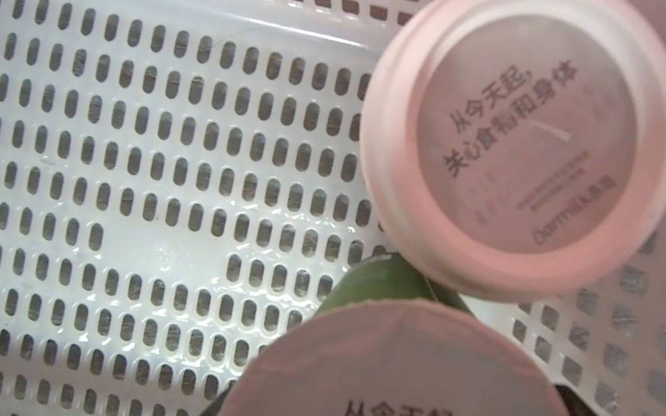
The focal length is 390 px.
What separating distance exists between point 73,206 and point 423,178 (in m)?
0.156

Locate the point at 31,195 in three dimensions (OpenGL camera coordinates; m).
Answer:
(-0.120, 0.005, -0.180)

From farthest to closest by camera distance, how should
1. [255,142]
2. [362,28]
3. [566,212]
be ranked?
[255,142] > [362,28] > [566,212]

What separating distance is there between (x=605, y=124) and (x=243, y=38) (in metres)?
0.135

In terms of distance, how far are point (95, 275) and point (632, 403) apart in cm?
19.3

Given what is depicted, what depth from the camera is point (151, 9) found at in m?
0.166

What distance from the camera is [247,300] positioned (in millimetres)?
171

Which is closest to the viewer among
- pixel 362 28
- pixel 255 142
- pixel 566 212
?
pixel 566 212

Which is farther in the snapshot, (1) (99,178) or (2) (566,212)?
(1) (99,178)

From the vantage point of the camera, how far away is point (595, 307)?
106mm

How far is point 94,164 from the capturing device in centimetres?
17.6

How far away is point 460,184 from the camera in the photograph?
8.7 cm

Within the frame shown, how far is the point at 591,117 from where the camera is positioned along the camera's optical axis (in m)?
0.081

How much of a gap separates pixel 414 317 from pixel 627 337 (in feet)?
0.223

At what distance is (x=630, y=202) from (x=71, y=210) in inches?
7.76

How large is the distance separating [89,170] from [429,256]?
0.499 feet

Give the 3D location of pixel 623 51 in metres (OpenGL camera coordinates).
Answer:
(0.062, 0.031, -0.074)

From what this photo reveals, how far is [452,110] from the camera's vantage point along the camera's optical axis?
87 mm

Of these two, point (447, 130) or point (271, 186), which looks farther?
point (271, 186)

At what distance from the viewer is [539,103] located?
8.6 centimetres

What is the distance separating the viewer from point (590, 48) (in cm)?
7.7

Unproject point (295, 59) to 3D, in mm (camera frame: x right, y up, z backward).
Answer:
(-14, 57, -161)
